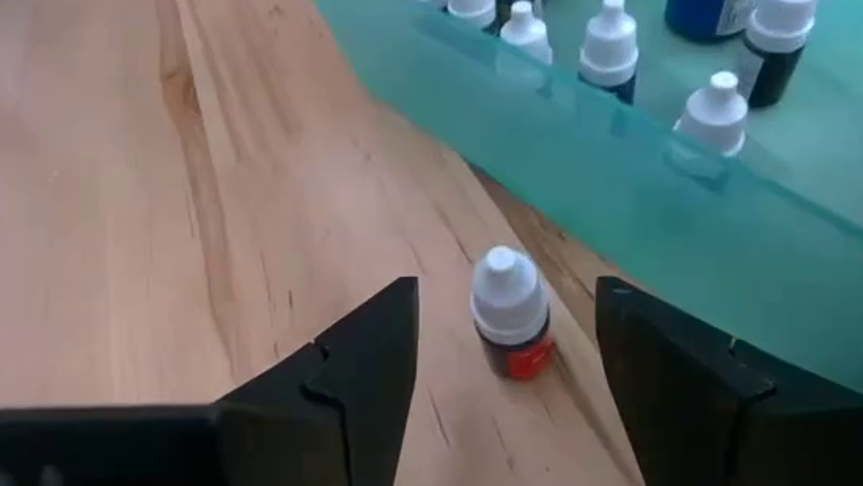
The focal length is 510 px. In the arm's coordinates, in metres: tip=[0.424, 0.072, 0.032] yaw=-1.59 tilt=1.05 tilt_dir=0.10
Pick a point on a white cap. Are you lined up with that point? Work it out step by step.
White cap: pixel (510, 304)
Spot straight below the gripper: (516, 302)
Offset right in the image: about -0.002 m
Offset up in the image: about 0.000 m
Image right, in the arm's axes = (cos(yaw), sin(yaw)) = (cos(-1.59), sin(-1.59)) = (-0.019, -1.000)
Image up, in the arm's axes = (-sin(yaw), cos(yaw)) = (1.000, -0.019)
Move = offset right * image right + offset up * image up = -0.002 * (-0.019, -1.000) + 0.000 * (1.000, -0.019) = (0.000, 0.002) m
Target = tip + move = (0.424, 0.072) + (0.000, 0.002) = (0.424, 0.074) m
Length of the move = sqrt(0.000^2 + 0.002^2) = 0.002 m
Lined up (within 0.02 m)? 0.002 < 0.02, so yes
